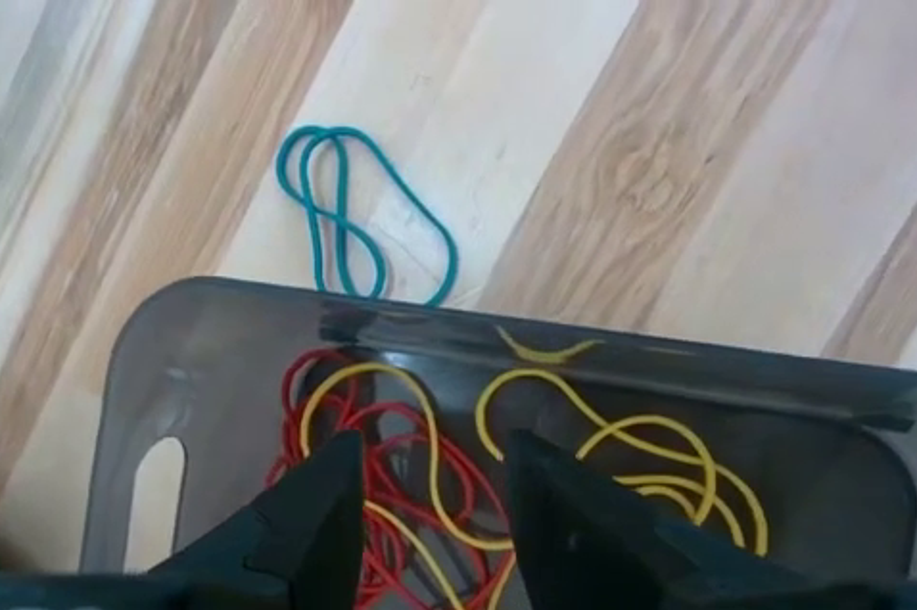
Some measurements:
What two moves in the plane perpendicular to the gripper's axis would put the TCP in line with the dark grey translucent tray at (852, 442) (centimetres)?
Right by 11.4 centimetres; down by 2.2 centimetres.
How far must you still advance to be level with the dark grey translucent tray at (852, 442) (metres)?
~0.048 metres.
